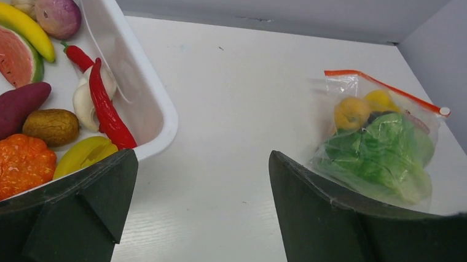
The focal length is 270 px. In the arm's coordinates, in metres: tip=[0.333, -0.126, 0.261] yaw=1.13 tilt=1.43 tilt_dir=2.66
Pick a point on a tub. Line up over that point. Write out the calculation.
Tub: pixel (155, 97)
Where the gripper would land: (156, 229)
Error right in the image ~ -0.029 m
Error up in the image ~ 0.115 m
Image right, in the arm's axes = (cos(yaw), sin(yaw)) = (cos(1.13), sin(1.13)) = (0.427, 0.904)
Image up, in the arm's axes = (-sin(yaw), cos(yaw)) = (-0.904, 0.427)
Move = error right * image right + error up * image up = -0.029 * (0.427, 0.904) + 0.115 * (-0.904, 0.427) = (-0.116, 0.023) m
Goal = tip + move = (0.333, -0.126) + (-0.116, 0.023) = (0.217, -0.103) m
Distance to move = sqrt((-0.116)**2 + 0.023**2) = 0.118 m
Lined up before moving (within 0.02 m)? 0.118 >= 0.02, so no
